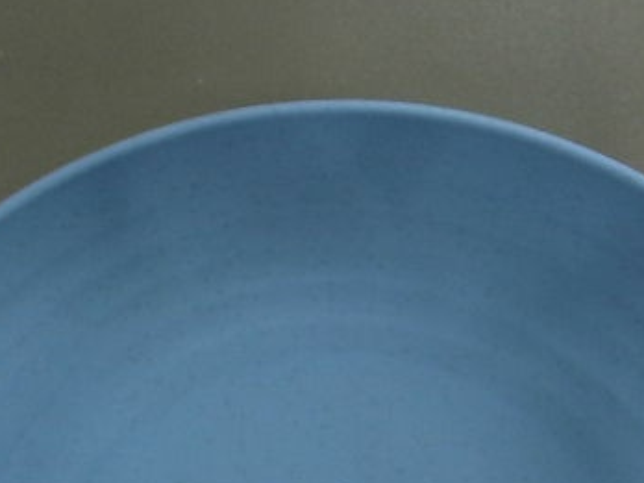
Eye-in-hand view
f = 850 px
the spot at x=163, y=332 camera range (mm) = 184
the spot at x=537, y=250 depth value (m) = 0.180
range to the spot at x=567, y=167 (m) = 0.174
